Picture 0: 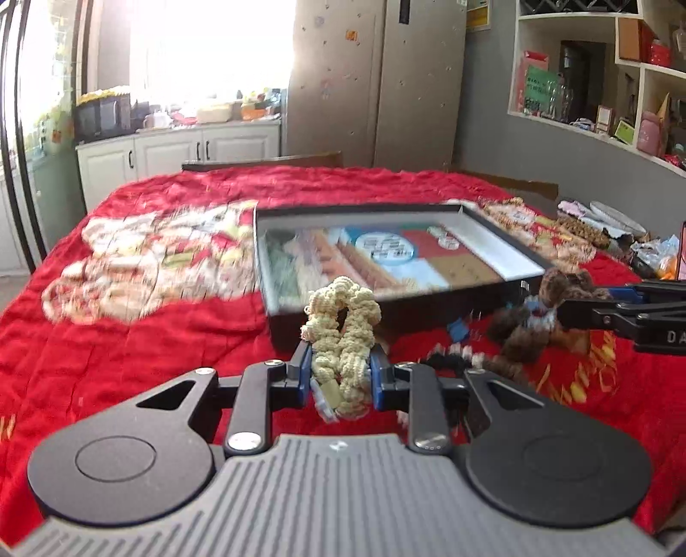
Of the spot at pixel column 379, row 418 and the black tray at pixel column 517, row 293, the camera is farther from the black tray at pixel column 517, row 293.
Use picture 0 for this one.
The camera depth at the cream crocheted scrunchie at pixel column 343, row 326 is 16.2 centimeters.
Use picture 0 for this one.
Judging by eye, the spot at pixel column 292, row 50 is 119.4 centimeters from the camera.
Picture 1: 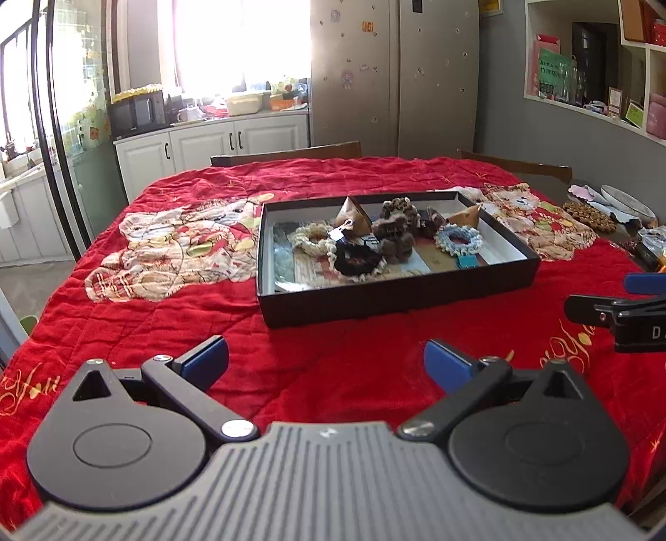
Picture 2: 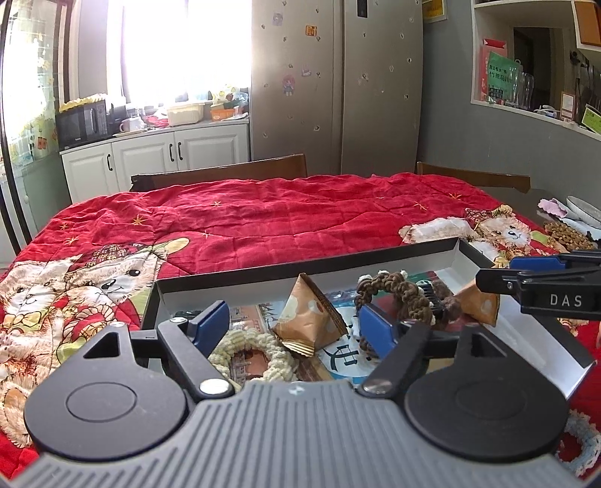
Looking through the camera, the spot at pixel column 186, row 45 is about 159.1 centimeters away.
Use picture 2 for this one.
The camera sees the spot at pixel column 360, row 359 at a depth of 19.0 centimeters.
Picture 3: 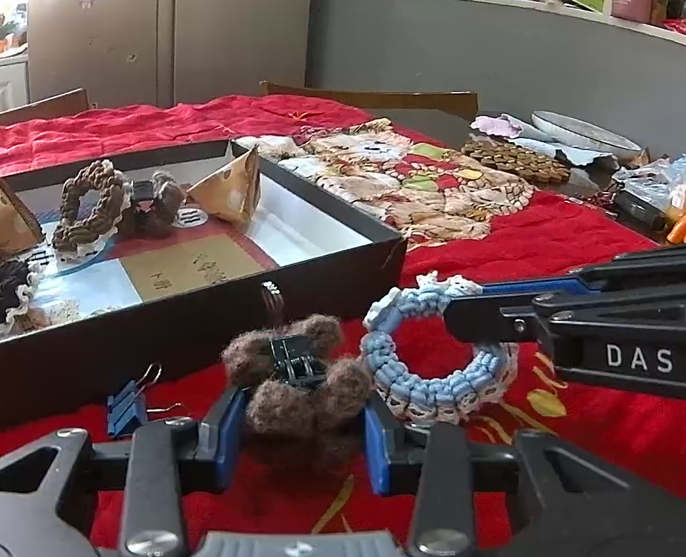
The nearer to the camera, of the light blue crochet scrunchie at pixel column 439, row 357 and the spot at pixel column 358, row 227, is the light blue crochet scrunchie at pixel column 439, row 357.
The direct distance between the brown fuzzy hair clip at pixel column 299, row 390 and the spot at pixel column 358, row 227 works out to 16.3 centimeters.
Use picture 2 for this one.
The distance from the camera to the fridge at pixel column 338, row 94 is 123.1 centimeters.
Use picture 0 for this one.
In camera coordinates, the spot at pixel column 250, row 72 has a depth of 183.9 centimeters.
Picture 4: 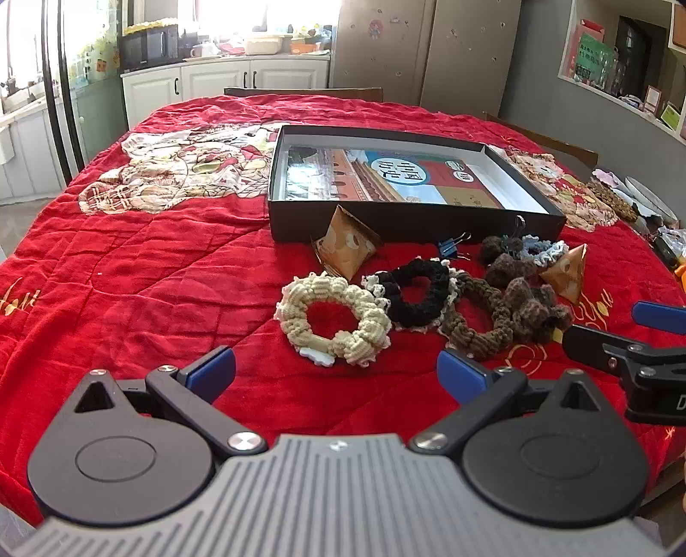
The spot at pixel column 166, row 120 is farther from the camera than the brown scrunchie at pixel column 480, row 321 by 31.6 centimeters.
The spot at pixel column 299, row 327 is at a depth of 19.1 centimeters.
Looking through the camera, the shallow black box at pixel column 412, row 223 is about 27.5 centimeters away.
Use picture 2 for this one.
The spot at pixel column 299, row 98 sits 121.3 centimeters from the camera.
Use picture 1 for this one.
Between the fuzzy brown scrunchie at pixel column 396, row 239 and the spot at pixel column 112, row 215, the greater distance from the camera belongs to the spot at pixel column 112, row 215.
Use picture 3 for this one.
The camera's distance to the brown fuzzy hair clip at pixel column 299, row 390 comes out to 13.9 centimeters.
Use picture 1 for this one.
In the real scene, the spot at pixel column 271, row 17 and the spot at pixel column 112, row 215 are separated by 186.3 centimeters, point to point.
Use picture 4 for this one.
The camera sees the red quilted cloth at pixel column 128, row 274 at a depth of 23.0 centimeters.
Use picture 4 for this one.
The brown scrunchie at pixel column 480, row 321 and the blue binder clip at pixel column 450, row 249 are 8.1 centimeters apart.
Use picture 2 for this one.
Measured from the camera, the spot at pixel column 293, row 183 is 51.2 centimeters away.
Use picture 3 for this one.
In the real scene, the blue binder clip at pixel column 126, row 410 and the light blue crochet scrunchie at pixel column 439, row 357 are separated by 14.7 centimeters, point to point.
